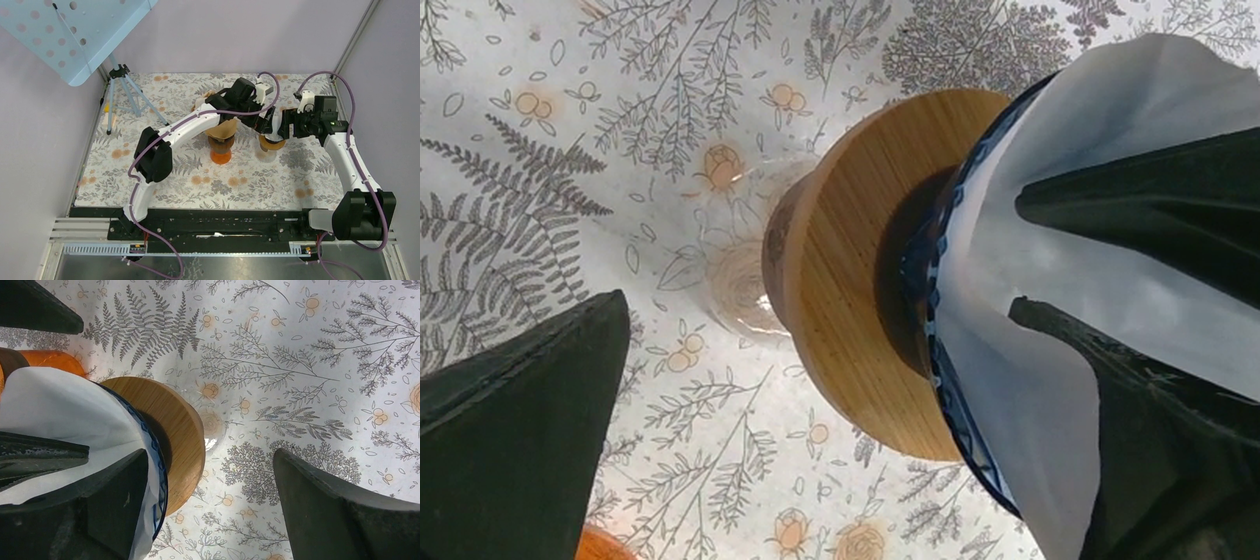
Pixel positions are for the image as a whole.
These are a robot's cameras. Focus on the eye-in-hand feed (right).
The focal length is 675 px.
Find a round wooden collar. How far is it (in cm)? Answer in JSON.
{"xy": [849, 304], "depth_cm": 16.8}
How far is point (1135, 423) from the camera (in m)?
0.089
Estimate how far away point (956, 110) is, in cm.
17.7
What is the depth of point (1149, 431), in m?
0.085
